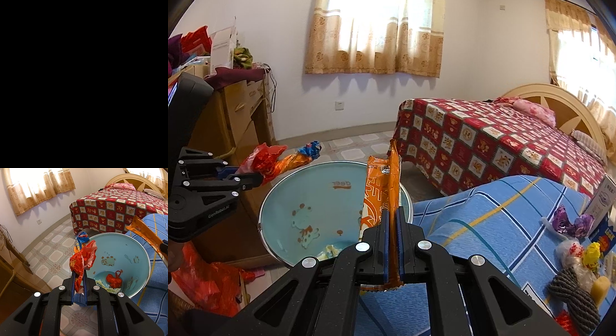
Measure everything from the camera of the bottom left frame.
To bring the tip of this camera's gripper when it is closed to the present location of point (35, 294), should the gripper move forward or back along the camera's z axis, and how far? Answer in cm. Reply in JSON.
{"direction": "back", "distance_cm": 7.3}

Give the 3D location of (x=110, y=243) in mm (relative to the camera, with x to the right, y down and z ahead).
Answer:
(100, -31, 288)

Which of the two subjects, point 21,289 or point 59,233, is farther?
point 59,233

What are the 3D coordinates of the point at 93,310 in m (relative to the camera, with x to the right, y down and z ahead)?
(0.097, 0.516, 0.562)

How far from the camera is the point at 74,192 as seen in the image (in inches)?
67.17

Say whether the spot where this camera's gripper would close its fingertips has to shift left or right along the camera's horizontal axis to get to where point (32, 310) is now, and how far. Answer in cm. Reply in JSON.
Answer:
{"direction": "left", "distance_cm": 3.0}

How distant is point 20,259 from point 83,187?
245.8 cm

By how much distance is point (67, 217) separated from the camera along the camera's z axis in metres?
1.845

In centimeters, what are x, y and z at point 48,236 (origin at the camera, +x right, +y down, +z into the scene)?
(-71.7, -32.3, 150.3)

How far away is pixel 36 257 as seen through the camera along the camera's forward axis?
115.9 cm

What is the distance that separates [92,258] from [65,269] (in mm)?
861

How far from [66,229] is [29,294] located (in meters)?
1.408

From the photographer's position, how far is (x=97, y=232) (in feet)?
4.016

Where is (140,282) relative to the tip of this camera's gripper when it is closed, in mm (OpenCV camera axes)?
(160, 43, 32)

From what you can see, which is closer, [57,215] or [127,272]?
[127,272]

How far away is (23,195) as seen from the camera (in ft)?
2.470

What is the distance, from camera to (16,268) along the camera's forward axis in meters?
0.294

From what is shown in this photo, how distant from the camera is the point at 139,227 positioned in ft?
0.464

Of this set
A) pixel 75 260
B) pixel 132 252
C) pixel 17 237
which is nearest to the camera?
pixel 75 260

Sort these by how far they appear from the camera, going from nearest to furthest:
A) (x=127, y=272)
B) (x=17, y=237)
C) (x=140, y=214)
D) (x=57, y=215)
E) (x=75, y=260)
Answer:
(x=75, y=260) < (x=127, y=272) < (x=140, y=214) < (x=17, y=237) < (x=57, y=215)

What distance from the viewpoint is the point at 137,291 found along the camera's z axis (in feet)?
0.405

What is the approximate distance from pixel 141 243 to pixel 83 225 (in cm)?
87.4

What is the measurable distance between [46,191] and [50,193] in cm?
7.6

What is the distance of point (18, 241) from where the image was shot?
1.057 m

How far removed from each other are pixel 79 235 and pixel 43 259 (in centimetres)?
110.3

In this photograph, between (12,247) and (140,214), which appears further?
(12,247)

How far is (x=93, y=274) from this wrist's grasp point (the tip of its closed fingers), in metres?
0.267
